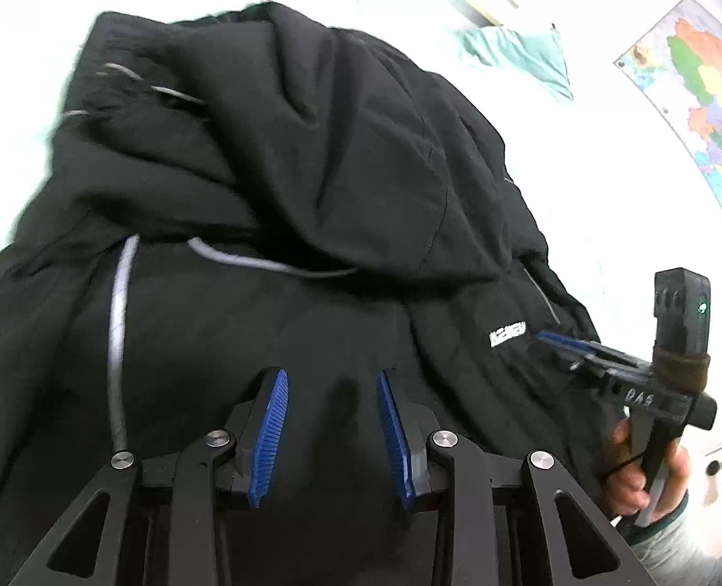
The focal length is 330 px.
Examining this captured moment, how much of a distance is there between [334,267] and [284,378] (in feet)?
0.204

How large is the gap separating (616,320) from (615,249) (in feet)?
0.516

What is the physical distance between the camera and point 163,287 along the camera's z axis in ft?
0.350

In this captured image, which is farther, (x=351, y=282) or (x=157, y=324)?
(x=351, y=282)

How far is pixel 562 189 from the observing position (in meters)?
0.570

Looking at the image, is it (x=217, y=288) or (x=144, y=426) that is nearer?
(x=144, y=426)

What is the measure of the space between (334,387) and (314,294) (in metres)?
0.042

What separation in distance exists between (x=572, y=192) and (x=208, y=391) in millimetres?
738

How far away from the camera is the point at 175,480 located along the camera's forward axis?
5.5cm

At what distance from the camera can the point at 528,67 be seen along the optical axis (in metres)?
0.771

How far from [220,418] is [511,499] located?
9.5cm

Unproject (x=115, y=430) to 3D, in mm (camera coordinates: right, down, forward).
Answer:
(-80, 46, 79)

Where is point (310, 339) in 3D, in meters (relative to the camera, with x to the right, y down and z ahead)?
(-0.021, 0.019, 0.134)

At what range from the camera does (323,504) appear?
10.3cm

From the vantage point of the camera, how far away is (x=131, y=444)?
80 mm

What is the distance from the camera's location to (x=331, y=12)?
491 millimetres

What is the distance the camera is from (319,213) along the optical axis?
0.428 feet

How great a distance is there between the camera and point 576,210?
0.558 m

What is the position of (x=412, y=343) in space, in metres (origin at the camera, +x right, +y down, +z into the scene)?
(0.026, 0.025, 0.165)

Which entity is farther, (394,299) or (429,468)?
(394,299)

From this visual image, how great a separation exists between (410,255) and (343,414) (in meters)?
0.075

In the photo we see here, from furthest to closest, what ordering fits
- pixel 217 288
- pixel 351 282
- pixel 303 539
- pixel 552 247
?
pixel 552 247 > pixel 351 282 > pixel 217 288 > pixel 303 539

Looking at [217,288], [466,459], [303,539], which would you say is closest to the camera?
[466,459]
